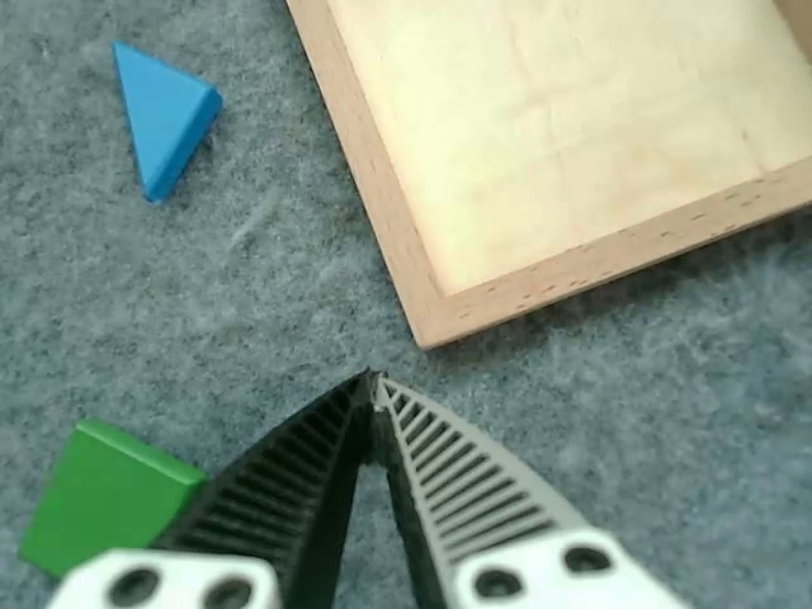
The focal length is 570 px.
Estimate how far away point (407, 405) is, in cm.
11.2
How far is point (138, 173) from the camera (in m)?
0.16
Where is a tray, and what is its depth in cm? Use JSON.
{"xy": [382, 216], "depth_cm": 14.1}
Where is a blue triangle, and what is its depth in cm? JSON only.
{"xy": [163, 114], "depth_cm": 15.0}
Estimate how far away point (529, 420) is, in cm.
13.2
